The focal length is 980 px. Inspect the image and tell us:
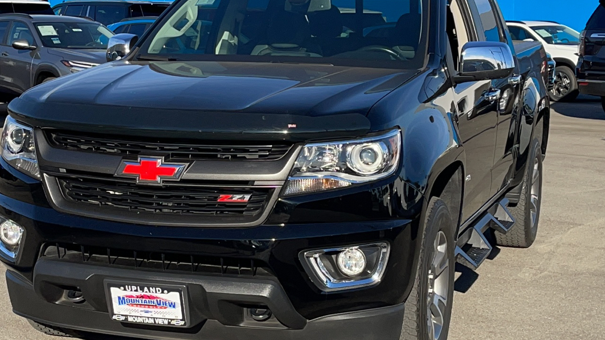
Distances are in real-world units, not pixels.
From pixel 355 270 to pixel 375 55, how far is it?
160 cm

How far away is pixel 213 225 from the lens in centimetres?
378

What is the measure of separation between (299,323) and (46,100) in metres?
1.46

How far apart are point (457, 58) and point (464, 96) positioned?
0.29 metres

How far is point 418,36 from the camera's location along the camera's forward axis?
5.13 m

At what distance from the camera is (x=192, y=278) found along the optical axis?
12.3ft

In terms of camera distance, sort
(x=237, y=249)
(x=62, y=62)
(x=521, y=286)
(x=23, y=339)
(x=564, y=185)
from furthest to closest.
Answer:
(x=62, y=62) → (x=564, y=185) → (x=521, y=286) → (x=23, y=339) → (x=237, y=249)

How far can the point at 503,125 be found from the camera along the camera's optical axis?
6.03 m

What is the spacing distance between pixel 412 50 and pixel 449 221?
100 cm

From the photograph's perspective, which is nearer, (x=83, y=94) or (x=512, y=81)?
(x=83, y=94)

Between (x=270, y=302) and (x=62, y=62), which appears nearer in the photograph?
(x=270, y=302)

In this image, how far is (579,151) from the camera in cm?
1257

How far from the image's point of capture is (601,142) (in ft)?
44.4

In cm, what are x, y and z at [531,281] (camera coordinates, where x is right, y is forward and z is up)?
(144, 630, -70)

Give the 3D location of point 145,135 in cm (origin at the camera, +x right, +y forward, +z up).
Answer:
(-62, 385, 13)

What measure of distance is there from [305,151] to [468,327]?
191 centimetres

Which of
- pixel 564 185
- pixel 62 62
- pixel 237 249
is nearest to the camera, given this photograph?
pixel 237 249

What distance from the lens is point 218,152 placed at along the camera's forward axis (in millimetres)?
3819

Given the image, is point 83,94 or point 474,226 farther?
point 474,226

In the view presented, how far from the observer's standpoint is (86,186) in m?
4.00

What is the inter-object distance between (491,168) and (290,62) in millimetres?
1478

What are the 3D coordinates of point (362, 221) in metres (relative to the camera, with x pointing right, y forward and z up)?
(0.23, 3.79, -0.20)

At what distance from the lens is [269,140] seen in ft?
12.4
